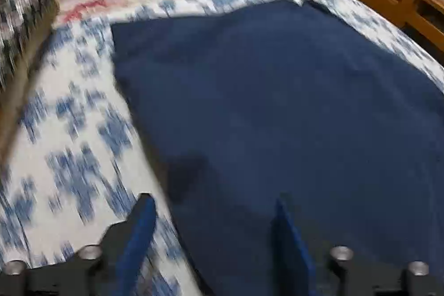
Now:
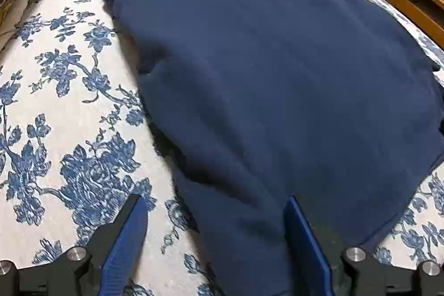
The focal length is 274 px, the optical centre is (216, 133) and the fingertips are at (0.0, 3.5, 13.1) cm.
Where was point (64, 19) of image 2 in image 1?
[71, 100]
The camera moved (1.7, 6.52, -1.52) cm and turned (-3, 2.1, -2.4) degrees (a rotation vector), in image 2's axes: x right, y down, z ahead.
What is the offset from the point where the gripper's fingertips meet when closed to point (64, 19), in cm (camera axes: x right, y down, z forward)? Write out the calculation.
Match in image 1: (71, 100)
Lens distortion: too large to triangulate
Depth by eye ≈ 21.1 cm
Right of the camera ≈ -14.1 cm
Down from the camera ≈ -10.7 cm
Offset = (right, down, depth) − fingertips = (-14.1, -10.7, 21.1) − (0.0, 3.5, 13.1) = (-14.1, -14.2, 8.0) cm
Between the fingers? no
